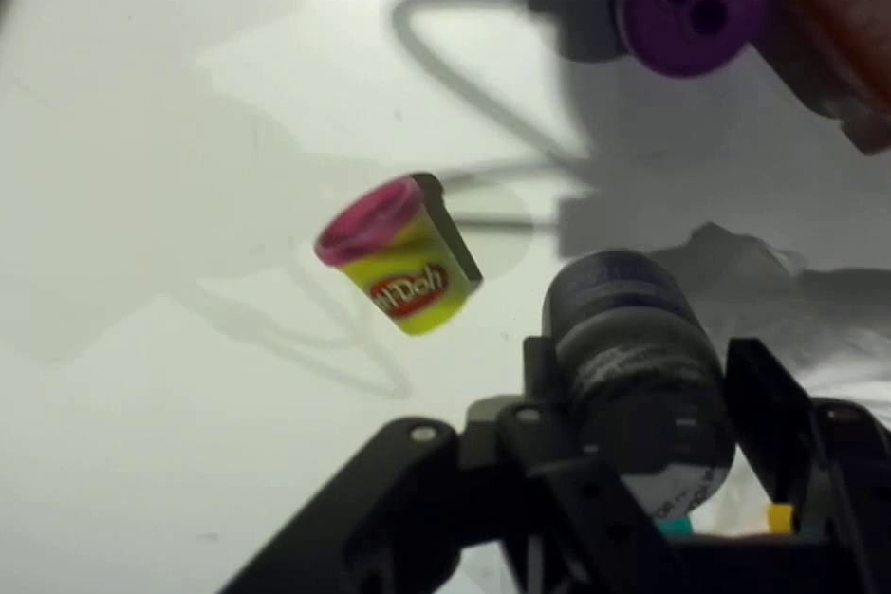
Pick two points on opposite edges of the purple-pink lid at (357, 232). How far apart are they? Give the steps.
True span ~ 4.9 cm
Edge pixels: (321, 260), (419, 187)
Span in the image = sqrt((419 - 321)**2 + (260 - 187)**2) = 122 px
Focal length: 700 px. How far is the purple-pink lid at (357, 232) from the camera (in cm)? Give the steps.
Distance from the camera = focal length * true span / span in the image = 700 * 4.9 / 122 = 28.1 cm
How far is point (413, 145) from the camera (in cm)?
30.0
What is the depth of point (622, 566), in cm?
8.1
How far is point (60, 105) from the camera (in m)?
0.300
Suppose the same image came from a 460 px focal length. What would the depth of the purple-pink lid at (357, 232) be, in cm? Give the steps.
Distance from the camera = focal length * true span / span in the image = 460 * 4.9 / 122 = 18.5 cm
